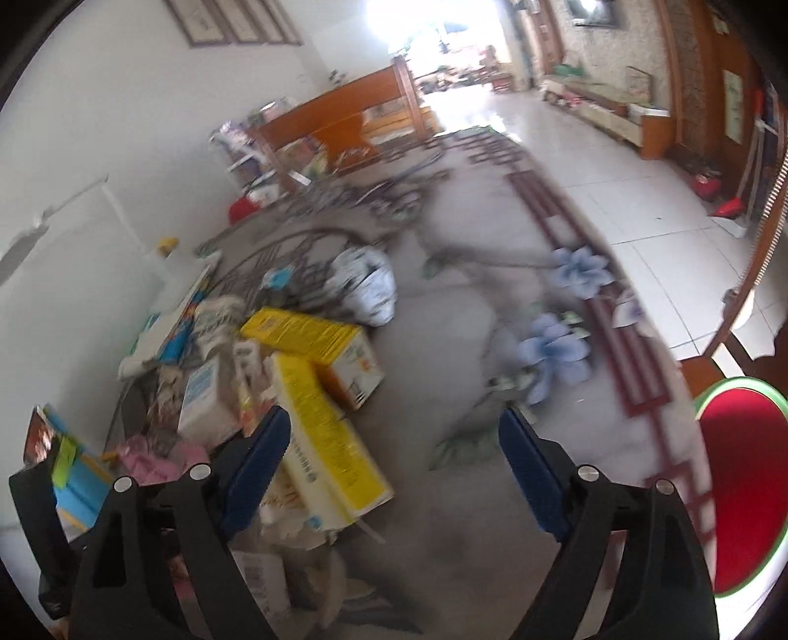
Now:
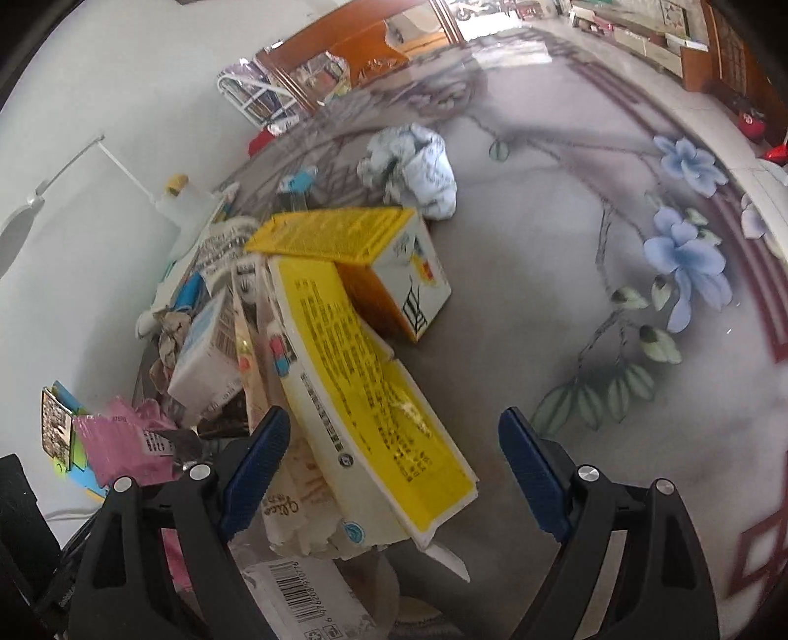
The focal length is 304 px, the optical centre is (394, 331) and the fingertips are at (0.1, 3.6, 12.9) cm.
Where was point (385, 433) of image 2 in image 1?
[335, 459]
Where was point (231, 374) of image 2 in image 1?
[229, 422]
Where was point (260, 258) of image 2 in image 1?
[256, 345]
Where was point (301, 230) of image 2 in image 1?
[286, 329]
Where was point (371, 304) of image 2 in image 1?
[329, 385]
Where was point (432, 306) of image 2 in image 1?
[369, 387]
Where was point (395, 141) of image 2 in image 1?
[353, 264]
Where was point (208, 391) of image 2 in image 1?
[210, 433]
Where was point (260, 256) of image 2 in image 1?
[256, 344]
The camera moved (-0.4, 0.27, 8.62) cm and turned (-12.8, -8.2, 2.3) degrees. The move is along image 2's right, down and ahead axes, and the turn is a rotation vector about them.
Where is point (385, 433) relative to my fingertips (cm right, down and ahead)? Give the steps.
Same point in image 1: (335, 459)
Lens distortion: too large to triangulate
Estimated depth ≈ 10.0 cm
Right of the camera = (x - centre x) × depth / focal length = (385 - 394) × 10.0 / 304 = -0.3 cm
Down from the camera = (y - centre y) × depth / focal length = (433 - 331) × 10.0 / 304 = 3.4 cm
From the fingertips = (right, down, depth) - fingertips = (-0.3, 3.4, 10.0) - (0.1, 3.6, 12.9) = (-0.4, -0.2, -2.9) cm
Would closing now pinch that exact spot? maybe
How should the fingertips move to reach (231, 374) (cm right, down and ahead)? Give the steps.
Same point in image 1: (229, 422)
Lens distortion: too large to triangulate
Estimated depth ≈ 16.8 cm
Right of the camera ≈ -10.1 cm
Down from the camera ≈ 2.7 cm
From the fingertips = (right, down, depth) - fingertips = (-10.1, 2.7, 16.8) - (0.1, 3.6, 12.9) = (-10.2, -0.9, 3.9) cm
Would closing now pinch that exact spot? no
